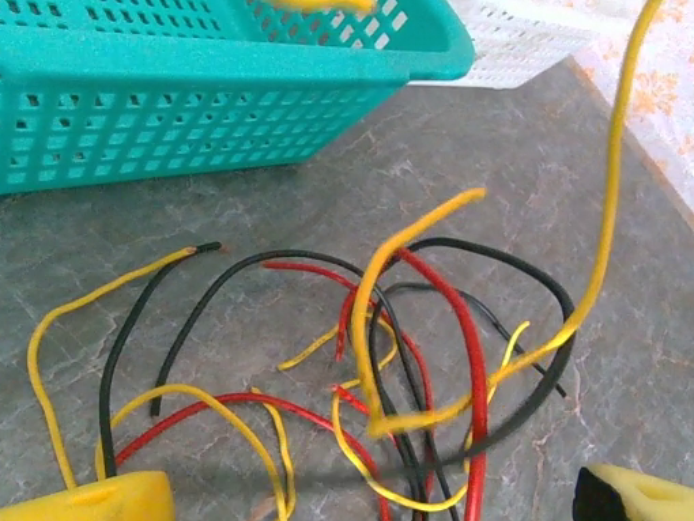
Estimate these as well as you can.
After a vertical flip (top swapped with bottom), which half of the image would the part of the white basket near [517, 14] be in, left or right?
right

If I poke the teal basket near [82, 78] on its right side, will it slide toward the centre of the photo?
no

